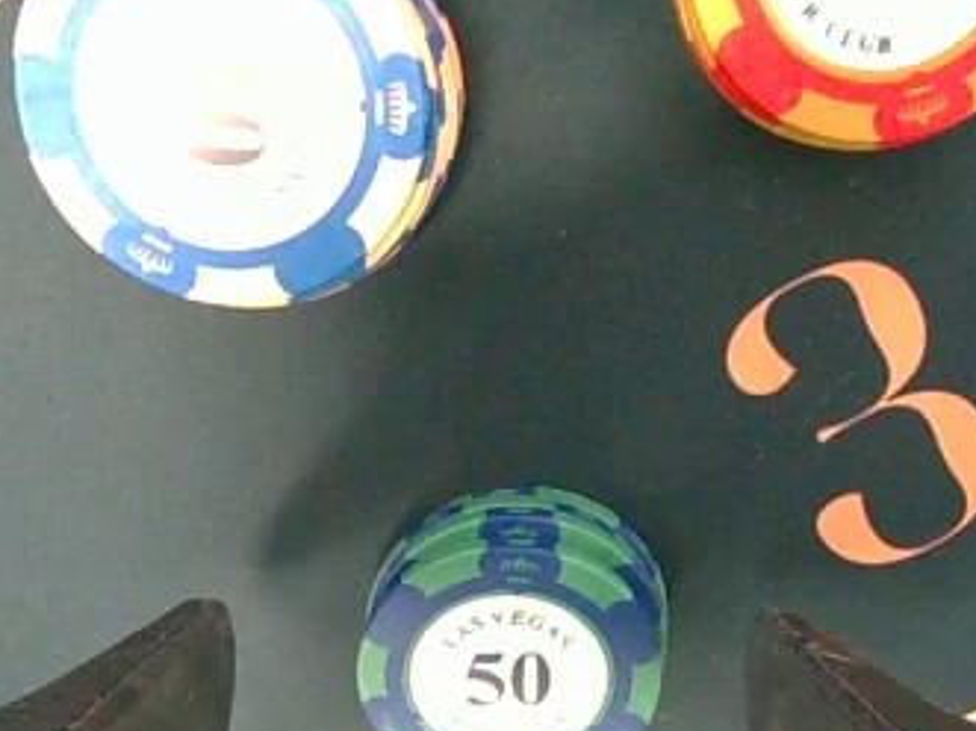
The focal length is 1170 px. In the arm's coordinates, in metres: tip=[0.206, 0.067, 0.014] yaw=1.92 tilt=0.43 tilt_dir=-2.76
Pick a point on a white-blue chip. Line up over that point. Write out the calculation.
White-blue chip: pixel (231, 92)
Going straight down, the gripper lands at: (489, 631)
Offset right in the picture ≈ -0.024 m
Offset up in the picture ≈ 0.067 m
Picture right, in the arm's axes = (cos(yaw), sin(yaw)) = (cos(1.92), sin(1.92)) = (-0.342, 0.940)
Picture up, in the arm's axes = (-sin(yaw), cos(yaw)) = (-0.940, -0.342)
Move = offset right × picture right + offset up × picture up = -0.024 × (-0.342, 0.940) + 0.067 × (-0.940, -0.342) = (-0.055, -0.045) m
Target = tip + move = (0.206, 0.067) + (-0.055, -0.045) = (0.151, 0.022) m
Length of the move = √((-0.055)² + (-0.045)²) = 0.071 m
Already lined up (within 0.02 m)? 0.071 ≥ 0.02, so no
